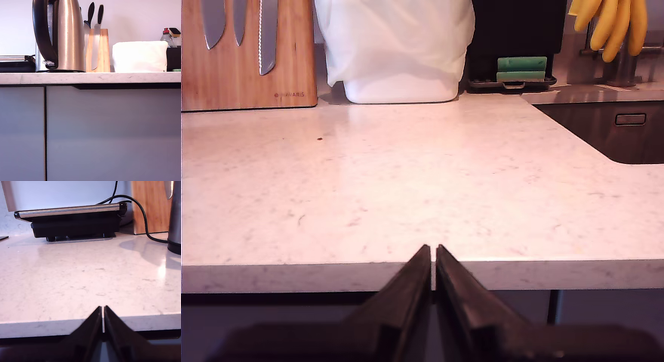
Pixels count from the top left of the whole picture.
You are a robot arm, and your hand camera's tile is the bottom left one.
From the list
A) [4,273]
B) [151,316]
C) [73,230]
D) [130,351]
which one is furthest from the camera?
[73,230]

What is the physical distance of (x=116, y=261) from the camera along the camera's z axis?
0.32 metres

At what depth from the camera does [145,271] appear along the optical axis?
0.26m

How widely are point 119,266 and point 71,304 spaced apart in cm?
12.8

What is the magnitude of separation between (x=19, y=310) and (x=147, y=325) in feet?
0.44

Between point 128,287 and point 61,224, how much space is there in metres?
0.36

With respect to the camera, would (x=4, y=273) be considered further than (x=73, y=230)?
No

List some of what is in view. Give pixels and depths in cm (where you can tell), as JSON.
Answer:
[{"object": "cord", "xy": [145, 219]}, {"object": "black flat grill", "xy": [73, 220], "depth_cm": 50.4}]

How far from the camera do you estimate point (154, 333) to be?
16.7 cm

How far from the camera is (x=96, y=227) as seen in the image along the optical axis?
513mm

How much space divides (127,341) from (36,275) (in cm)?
23.1

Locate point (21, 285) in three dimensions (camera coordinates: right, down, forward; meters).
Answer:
(-0.099, 0.020, 0.251)

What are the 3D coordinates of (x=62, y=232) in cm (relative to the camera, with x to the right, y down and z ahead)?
(-8.3, -11.5, 51.9)

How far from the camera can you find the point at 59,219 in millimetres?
505

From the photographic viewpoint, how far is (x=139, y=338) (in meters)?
0.08

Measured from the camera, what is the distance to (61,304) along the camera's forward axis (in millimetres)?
192

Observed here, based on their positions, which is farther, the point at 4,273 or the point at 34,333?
the point at 4,273

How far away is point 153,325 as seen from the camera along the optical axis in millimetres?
162
